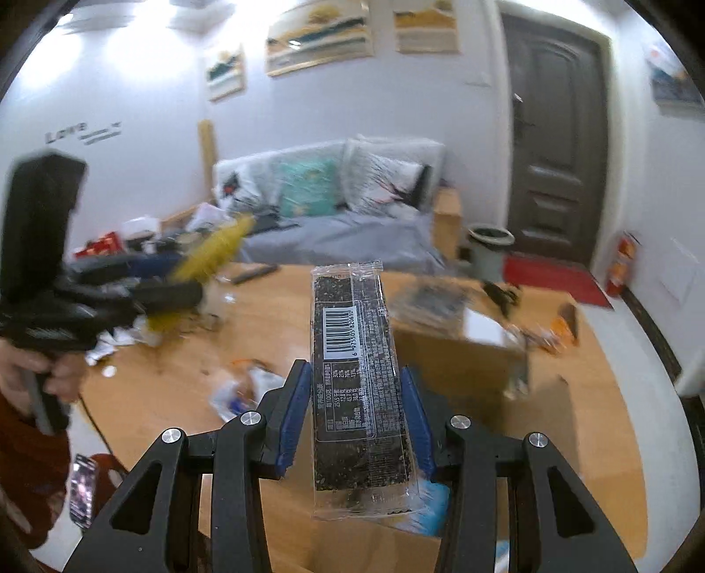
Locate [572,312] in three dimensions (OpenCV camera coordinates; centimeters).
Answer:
(53.9, 3.0, 50.2)

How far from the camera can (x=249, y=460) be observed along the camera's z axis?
0.060 metres

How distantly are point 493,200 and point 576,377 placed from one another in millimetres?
1509

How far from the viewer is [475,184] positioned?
4.966 ft

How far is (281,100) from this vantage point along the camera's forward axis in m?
1.555

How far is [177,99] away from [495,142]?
242.0 centimetres

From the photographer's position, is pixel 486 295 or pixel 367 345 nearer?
pixel 367 345

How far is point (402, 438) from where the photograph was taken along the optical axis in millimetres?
98

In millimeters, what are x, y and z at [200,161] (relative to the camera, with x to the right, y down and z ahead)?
(-1321, -1219, 1889)

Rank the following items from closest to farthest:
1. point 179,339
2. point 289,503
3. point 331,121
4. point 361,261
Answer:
point 289,503 < point 179,339 < point 361,261 < point 331,121

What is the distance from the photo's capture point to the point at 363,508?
3.13 inches

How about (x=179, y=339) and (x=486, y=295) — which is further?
(x=486, y=295)

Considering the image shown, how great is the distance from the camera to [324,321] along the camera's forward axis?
133mm

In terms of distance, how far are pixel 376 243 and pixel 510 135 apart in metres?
1.174

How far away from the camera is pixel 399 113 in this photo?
55.64 inches

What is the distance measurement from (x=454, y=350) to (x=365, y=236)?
3.672 feet

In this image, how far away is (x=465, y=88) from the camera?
1.187 meters
